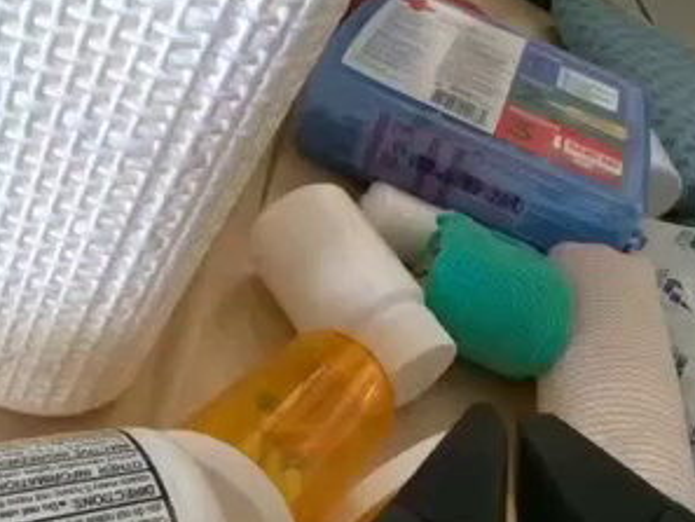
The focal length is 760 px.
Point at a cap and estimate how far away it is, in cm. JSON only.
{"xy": [413, 345], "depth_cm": 25.1}
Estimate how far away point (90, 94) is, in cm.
14.4
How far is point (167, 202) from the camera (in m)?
0.162
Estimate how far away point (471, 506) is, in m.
0.073
